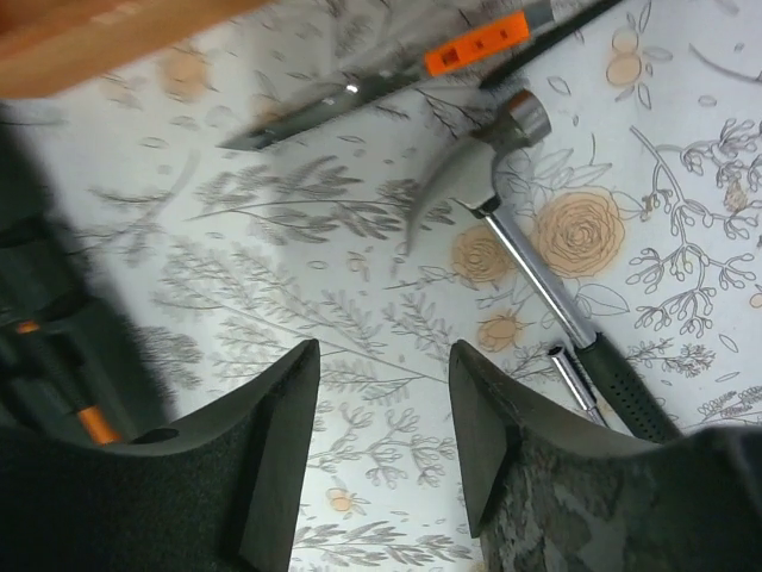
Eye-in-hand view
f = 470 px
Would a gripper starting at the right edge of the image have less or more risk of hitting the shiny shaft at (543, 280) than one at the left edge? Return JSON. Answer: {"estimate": "more"}
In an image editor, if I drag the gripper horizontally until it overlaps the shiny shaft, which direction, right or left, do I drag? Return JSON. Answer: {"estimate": "right"}
